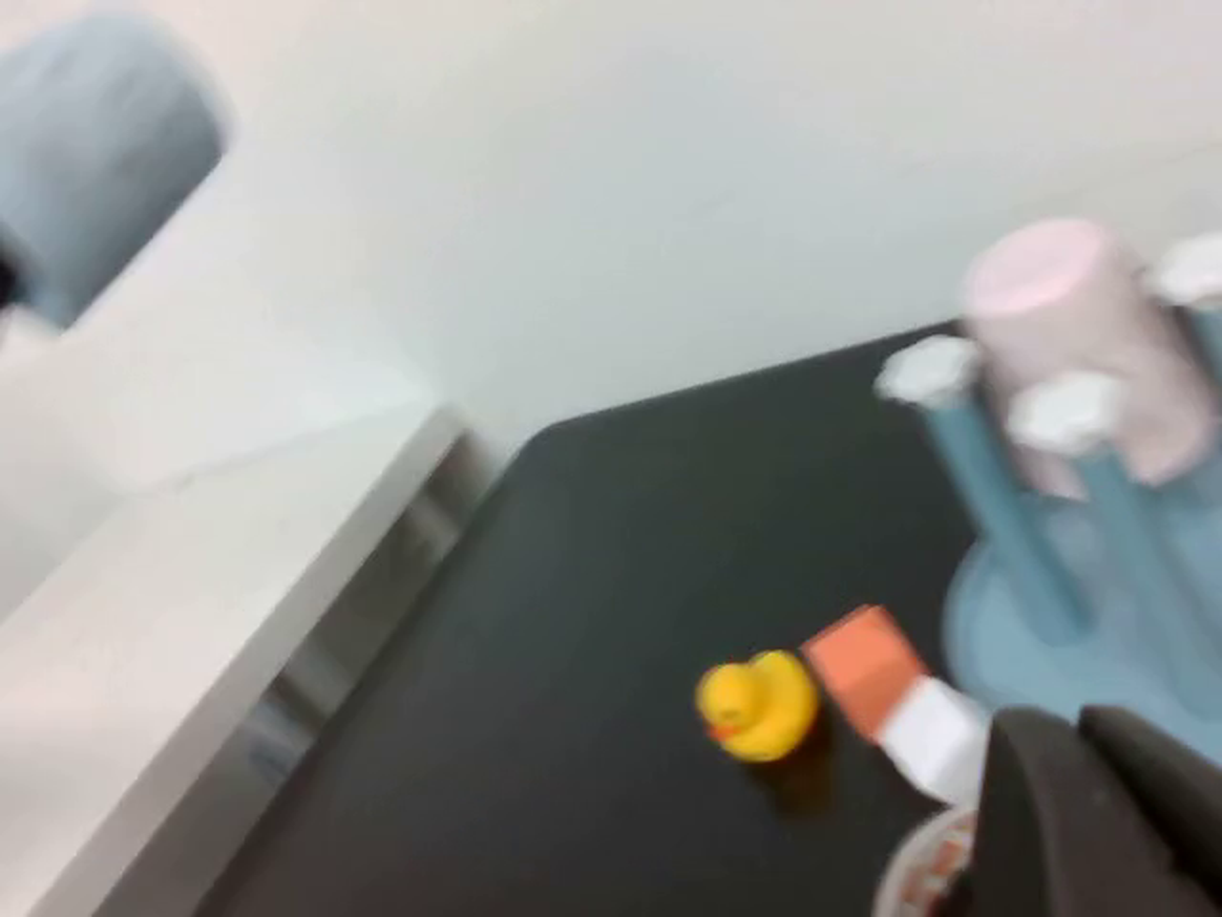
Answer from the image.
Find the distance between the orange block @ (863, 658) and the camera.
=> Approximately 43.3 cm
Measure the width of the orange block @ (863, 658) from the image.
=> Approximately 3.3 cm
